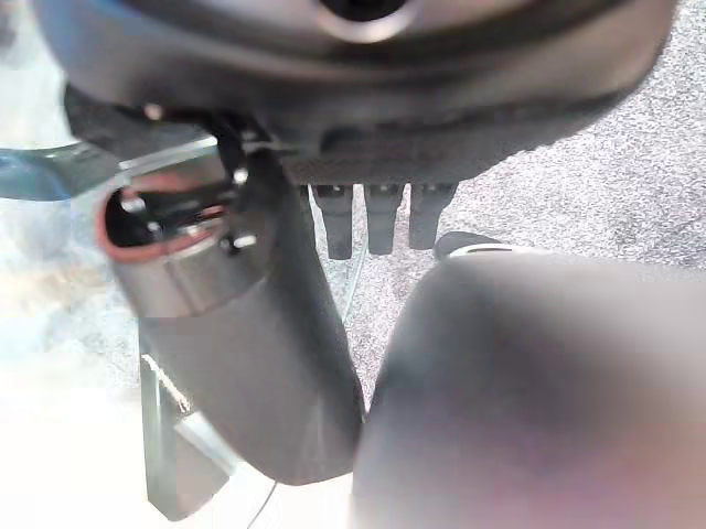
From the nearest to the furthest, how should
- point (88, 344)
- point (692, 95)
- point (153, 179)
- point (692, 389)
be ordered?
point (153, 179)
point (692, 389)
point (692, 95)
point (88, 344)

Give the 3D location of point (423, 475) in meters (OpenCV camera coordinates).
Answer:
(0.016, 0.044, 0.073)

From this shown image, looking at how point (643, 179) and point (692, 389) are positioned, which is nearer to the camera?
point (692, 389)

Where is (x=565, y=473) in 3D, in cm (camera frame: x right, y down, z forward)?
(4.3, 4.0, 6.7)

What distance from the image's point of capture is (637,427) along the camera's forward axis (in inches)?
3.23

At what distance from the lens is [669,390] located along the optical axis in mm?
92

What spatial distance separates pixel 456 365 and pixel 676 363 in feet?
0.23

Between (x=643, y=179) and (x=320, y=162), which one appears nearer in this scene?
(x=320, y=162)

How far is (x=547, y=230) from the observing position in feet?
1.80

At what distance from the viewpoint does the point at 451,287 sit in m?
0.12

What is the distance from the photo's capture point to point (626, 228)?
51.6 cm

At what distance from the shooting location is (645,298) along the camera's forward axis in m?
0.11

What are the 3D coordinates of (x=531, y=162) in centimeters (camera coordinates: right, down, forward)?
(30.1, -18.9, 55.9)

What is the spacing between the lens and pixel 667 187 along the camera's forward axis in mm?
494

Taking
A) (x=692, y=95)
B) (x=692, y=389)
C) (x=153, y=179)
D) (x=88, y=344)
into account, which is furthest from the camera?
(x=88, y=344)

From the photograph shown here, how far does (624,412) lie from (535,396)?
0.03 metres

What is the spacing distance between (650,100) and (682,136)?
71 mm

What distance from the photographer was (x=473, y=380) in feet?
0.28

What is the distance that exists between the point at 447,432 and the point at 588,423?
0.116 ft

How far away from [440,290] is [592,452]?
63mm

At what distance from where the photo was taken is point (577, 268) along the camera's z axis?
119 millimetres

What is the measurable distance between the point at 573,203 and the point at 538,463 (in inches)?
23.24

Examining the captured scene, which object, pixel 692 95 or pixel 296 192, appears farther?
pixel 692 95
